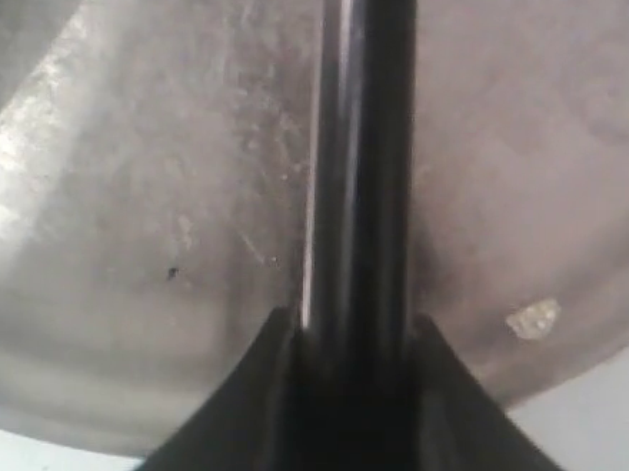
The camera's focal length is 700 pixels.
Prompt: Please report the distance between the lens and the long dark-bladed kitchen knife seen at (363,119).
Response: Approx. 0.105 m.

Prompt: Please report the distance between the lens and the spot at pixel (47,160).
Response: Approx. 0.151 m.

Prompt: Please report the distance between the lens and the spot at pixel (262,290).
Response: Approx. 0.149 m.

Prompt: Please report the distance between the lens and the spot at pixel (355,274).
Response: Approx. 0.103 m.

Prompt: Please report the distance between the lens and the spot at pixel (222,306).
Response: Approx. 0.150 m.

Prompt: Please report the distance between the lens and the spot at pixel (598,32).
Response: Approx. 0.143 m.

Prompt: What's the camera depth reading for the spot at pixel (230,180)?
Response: Approx. 0.148 m.

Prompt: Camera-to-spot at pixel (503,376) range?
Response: Approx. 0.152 m.

